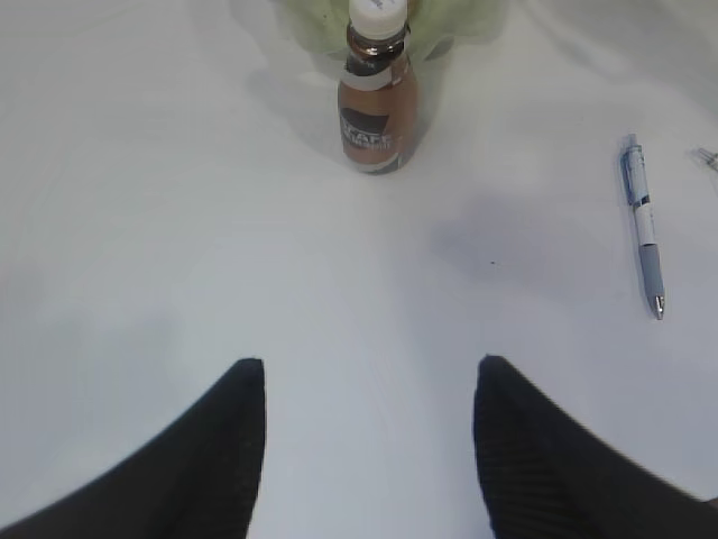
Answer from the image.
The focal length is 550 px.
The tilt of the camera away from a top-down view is 17°.
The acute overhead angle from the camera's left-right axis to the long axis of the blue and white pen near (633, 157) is 90°.
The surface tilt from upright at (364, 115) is 9°.
